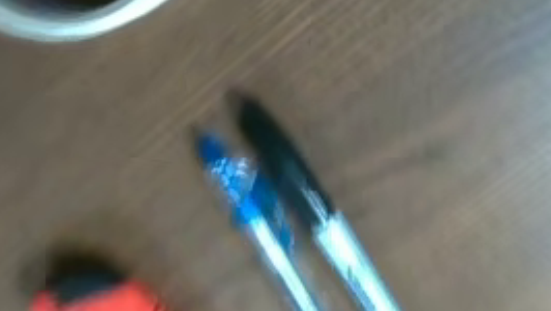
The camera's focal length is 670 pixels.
[INFO] distance camera to pixel [363, 117]: 9 inches
[INFO] pixel [390, 222] to pixel [59, 139] dist: 5 inches
[INFO] range pixel [172, 48] to pixel [69, 245]: 3 inches
[INFO] pixel [390, 222] camera range: 10 inches
[INFO] sensor-to-pixel [535, 208] distance: 9 inches
[INFO] pixel [69, 245] depth estimate: 10 inches
[INFO] pixel [172, 48] camera distance: 9 inches
